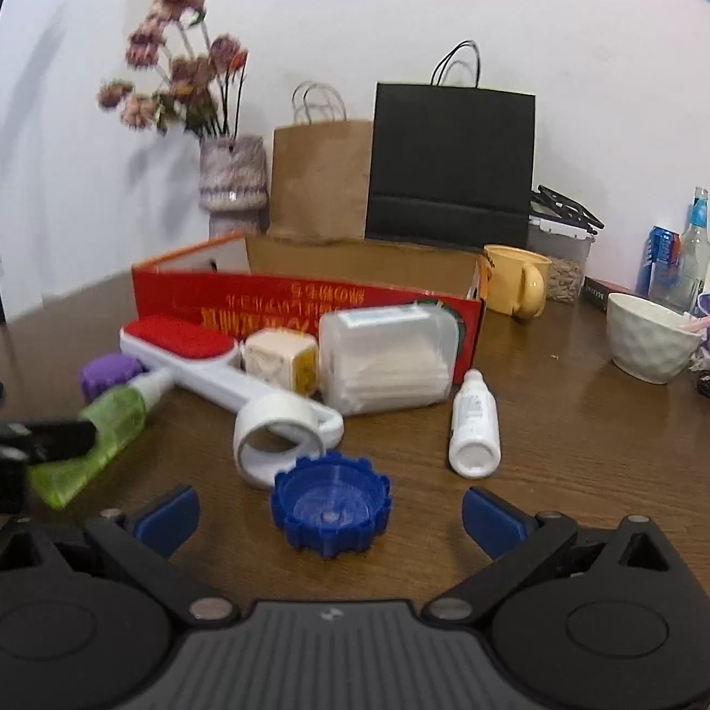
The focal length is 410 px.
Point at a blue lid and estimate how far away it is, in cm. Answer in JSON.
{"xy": [330, 505], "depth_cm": 18.3}
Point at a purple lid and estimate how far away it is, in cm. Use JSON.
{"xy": [107, 371], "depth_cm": 28.1}
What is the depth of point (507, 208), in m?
0.528
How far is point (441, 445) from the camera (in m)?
0.243
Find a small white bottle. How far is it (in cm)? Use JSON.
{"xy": [473, 453], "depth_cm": 21.0}
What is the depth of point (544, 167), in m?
0.564
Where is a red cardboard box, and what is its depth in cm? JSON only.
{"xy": [238, 287], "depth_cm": 32.7}
